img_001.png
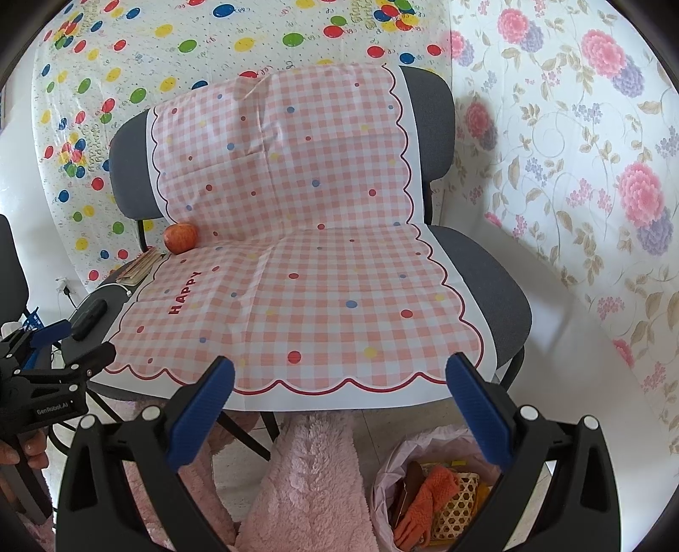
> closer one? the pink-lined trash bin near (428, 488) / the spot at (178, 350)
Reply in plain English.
That's the spot at (178, 350).
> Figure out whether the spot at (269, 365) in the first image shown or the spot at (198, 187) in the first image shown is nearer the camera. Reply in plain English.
Should be the spot at (269, 365) in the first image shown.
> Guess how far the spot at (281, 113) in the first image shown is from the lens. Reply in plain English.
412 millimeters or so.
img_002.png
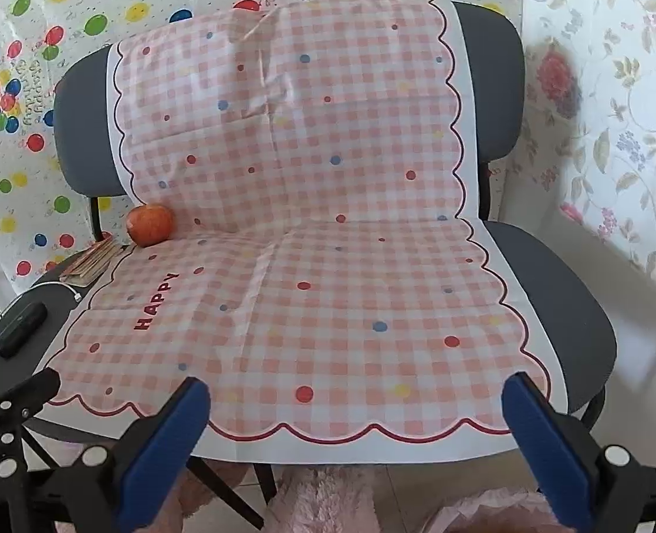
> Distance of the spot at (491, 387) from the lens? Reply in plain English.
Depth: 281 millimeters.
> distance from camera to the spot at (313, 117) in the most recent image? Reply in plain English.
Maybe 490 millimeters.
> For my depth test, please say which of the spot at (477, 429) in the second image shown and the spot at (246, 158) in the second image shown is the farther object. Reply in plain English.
Looks like the spot at (246, 158) in the second image shown.
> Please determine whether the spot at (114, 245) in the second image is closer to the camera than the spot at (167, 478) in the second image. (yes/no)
No.
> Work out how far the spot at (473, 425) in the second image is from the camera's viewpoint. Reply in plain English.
Maybe 263 millimeters.
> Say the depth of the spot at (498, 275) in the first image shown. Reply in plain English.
Estimated at 364 millimeters.
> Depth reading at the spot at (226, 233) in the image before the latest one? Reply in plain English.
Close to 538 millimeters.
